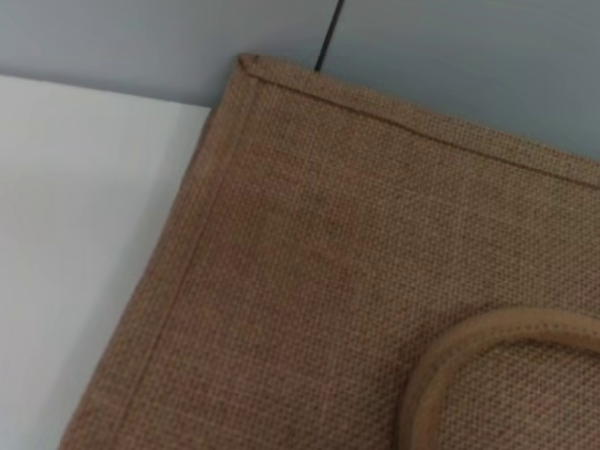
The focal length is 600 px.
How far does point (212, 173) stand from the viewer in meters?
0.274

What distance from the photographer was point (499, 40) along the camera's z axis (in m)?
0.277

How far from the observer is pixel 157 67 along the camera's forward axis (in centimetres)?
29.7

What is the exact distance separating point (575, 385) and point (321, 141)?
0.505ft

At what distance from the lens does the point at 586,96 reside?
29.9cm

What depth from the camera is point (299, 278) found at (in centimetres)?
25.9

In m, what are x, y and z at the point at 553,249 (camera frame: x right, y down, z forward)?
(0.117, 0.011, 0.284)

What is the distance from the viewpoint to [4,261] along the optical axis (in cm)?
25.2

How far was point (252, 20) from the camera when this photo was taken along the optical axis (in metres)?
0.274

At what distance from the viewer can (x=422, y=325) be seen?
25.8cm

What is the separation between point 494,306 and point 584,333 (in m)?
0.038

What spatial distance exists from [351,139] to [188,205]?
0.085 meters

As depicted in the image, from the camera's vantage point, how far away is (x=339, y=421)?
0.773 ft

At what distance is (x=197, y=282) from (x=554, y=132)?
0.658 ft

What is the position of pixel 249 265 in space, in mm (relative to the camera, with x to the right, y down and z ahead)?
(-22, 17, 258)

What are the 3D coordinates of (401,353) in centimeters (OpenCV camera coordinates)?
(4.2, 5.3, 25.1)

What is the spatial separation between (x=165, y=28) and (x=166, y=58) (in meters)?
0.018

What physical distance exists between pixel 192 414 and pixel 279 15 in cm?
17.4
